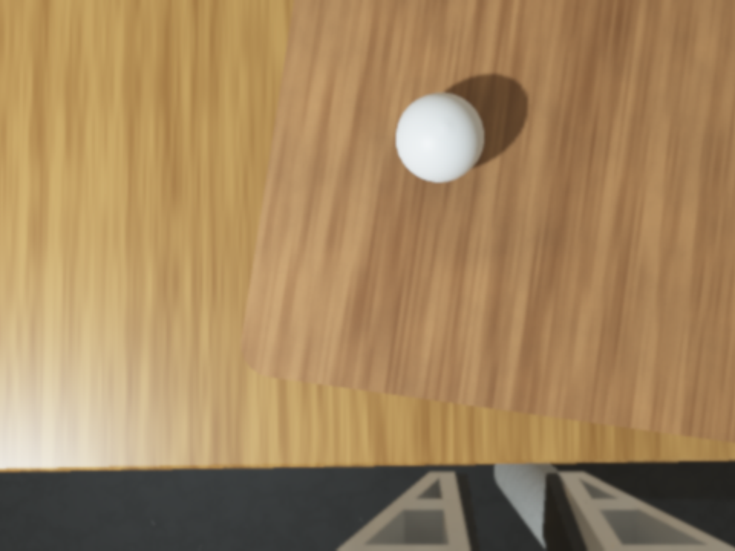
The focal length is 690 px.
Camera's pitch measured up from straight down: 2°
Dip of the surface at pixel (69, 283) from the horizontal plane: 0°
